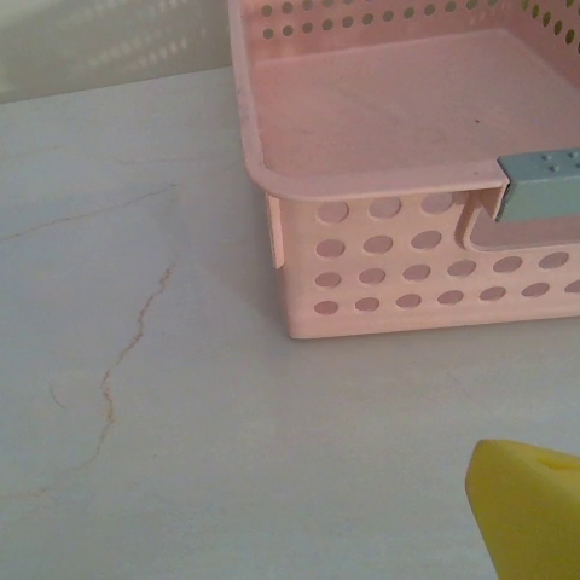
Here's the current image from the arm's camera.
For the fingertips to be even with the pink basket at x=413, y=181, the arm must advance 5 cm.
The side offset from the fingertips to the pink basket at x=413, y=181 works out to 5 cm right.
